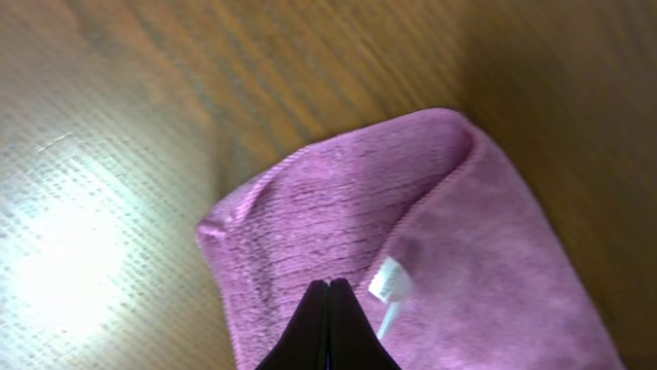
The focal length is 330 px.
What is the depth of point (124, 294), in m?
0.159
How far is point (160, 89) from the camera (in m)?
0.151
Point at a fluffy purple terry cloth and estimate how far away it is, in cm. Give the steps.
Location: (404, 190)
Edge pixels: (198, 239), (556, 239)
Span in pixels = 556 - 198 = 358 px
True span ~ 19.6 cm
Depth = focal length * true span / span in pixels = 330 * 19.6 / 358 = 18.1 cm
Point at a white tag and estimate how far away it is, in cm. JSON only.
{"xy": [391, 284], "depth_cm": 17.0}
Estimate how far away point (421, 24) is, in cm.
16.5
